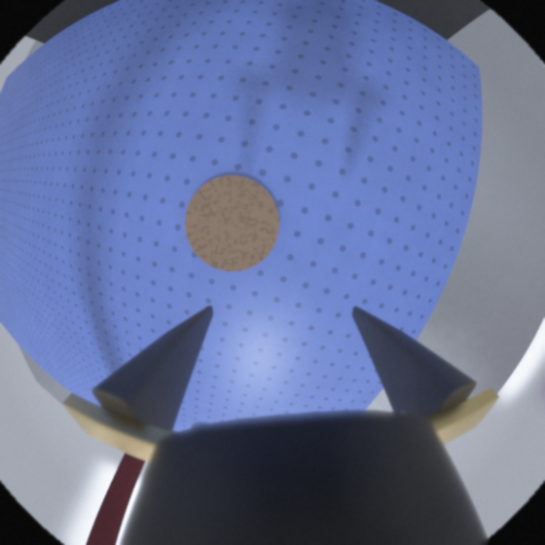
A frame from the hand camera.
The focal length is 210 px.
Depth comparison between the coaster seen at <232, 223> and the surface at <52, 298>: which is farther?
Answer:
surface at <52, 298>
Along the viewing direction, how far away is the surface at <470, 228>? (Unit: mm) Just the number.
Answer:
1012
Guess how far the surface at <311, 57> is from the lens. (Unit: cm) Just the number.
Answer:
12.5
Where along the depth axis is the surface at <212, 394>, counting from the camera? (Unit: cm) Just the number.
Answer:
25.5
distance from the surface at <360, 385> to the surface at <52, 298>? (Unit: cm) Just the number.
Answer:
51.0
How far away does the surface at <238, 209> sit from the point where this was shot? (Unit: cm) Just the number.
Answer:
17.3
